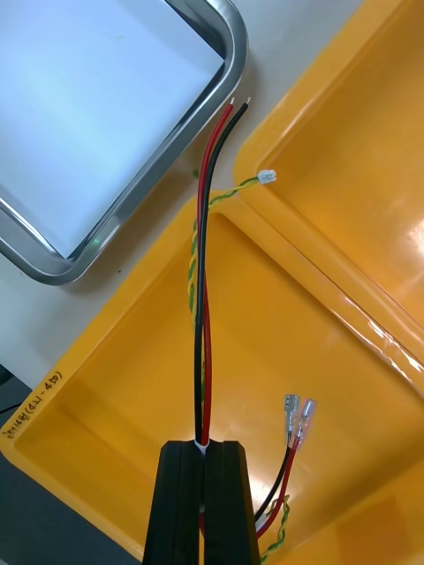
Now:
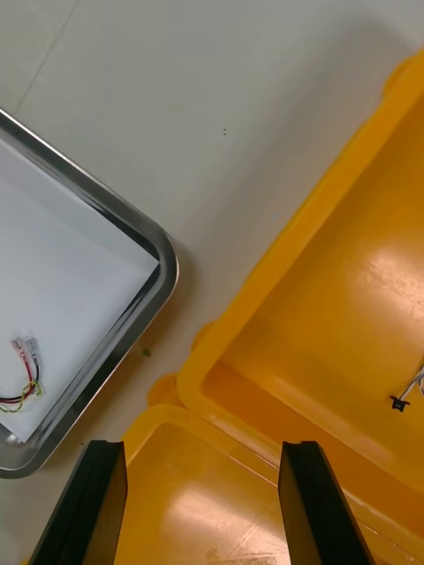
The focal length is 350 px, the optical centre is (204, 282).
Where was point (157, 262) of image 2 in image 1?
[223, 61]
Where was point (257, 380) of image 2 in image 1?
[309, 216]
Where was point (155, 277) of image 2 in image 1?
[218, 77]
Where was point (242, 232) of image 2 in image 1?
[318, 39]
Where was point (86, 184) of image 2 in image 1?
out of view
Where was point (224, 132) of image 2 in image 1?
out of view
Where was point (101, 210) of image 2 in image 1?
out of view
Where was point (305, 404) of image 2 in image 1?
[356, 250]
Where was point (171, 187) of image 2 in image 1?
out of view
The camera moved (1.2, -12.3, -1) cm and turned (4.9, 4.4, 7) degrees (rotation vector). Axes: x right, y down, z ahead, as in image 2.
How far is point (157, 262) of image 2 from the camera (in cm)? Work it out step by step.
Match in image 1: (223, 61)
Lens distortion: small
Without the rotation = (223, 61) rotated by (-4.9, -4.4, -7) degrees = (172, 101)
Parallax in y = 101 - 262 = -161 px
Pixels from centre = 101 - 282 = -181 px
Depth = (focal length * move down - pixels from centre * move ahead) / parallax = (350 * (-12.3) - (-181) * (-1)) / (-161) = (-4305 - 181) / (-161) = -4486 / (-161) = 27.9 cm
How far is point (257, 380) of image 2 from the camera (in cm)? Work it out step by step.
Match in image 1: (309, 216)
Lens distortion: small
Without the rotation = (309, 216) rotated by (-4.9, -4.4, -7) degrees = (272, 237)
Parallax in y = 237 - 380 = -143 px
Pixels from centre = 237 - 282 = -45 px
Depth = (focal length * move down - pixels from centre * move ahead) / parallax = (350 * (-12.3) - (-45) * (-1)) / (-143) = (-4305 - 45) / (-143) = -4350 / (-143) = 30.4 cm
